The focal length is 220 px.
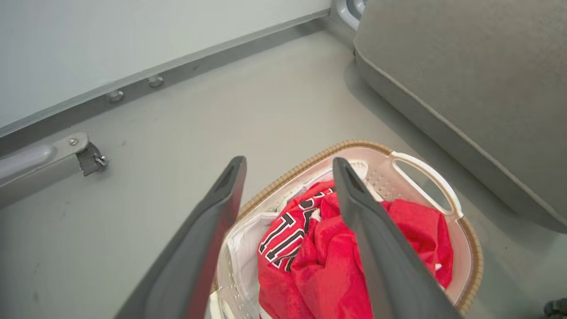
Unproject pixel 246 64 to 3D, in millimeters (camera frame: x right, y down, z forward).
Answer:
(-108, -256, 621)

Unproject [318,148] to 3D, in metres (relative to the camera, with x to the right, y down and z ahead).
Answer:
(0.078, -0.009, 0.482)

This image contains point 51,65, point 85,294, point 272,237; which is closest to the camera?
point 272,237

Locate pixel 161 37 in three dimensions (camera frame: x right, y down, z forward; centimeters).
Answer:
(-26.5, -24.8, 45.4)

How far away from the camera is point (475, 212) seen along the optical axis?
1.368 feet

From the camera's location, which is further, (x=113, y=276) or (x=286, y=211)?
(x=113, y=276)

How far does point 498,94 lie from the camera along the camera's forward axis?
0.979 feet

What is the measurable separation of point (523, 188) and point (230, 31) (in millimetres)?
665

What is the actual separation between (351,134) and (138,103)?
0.53m

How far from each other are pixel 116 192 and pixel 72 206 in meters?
0.09

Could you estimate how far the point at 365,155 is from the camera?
329mm

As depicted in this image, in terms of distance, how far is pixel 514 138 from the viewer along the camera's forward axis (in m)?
0.31

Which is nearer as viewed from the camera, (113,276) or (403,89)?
(113,276)

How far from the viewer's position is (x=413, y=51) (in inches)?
14.73

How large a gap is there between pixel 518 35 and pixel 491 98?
0.09 meters

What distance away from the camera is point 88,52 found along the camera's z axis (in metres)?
0.40

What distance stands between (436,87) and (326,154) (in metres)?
0.25

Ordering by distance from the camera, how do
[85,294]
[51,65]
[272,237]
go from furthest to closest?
[51,65] > [85,294] > [272,237]

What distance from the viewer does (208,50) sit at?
53.9cm

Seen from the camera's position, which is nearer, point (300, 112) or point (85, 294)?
point (85, 294)

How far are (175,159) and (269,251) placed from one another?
1.023ft

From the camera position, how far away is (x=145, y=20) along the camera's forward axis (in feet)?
1.36

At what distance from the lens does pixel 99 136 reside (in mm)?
483
